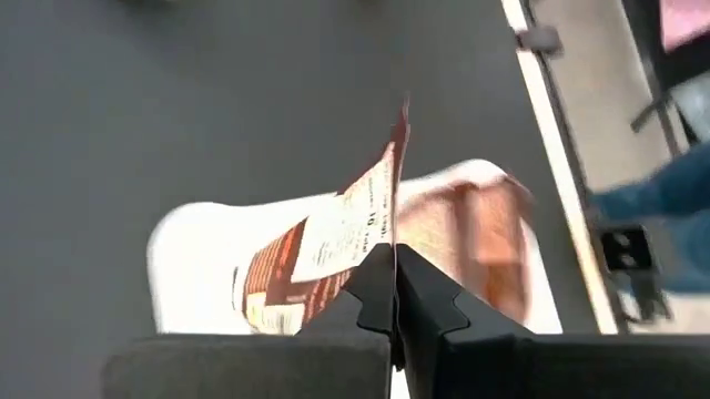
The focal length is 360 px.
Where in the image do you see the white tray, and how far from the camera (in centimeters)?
[194, 261], 22.7 centimeters

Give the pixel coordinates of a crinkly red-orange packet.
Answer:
(350, 226)

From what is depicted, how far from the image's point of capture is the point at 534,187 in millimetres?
329

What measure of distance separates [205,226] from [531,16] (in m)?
0.380

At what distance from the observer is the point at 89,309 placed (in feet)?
0.681

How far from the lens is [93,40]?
239 millimetres

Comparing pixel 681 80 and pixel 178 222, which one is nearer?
pixel 178 222

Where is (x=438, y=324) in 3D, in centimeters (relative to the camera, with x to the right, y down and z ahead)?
(1.4, 2.1, 6.2)

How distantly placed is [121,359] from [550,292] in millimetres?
340

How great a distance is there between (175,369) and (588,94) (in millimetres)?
1947

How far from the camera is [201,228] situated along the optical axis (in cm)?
23.3

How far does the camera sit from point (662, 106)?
1681 millimetres

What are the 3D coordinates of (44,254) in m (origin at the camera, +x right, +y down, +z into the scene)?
(-0.182, 0.030, 0.206)

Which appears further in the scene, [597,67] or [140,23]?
[597,67]

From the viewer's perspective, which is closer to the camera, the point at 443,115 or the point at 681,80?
the point at 443,115

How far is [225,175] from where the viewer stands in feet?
0.811

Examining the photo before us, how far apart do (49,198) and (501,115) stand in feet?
1.151

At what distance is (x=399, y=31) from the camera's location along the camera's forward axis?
31.9 cm

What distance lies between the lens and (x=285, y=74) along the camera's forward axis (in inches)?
10.88
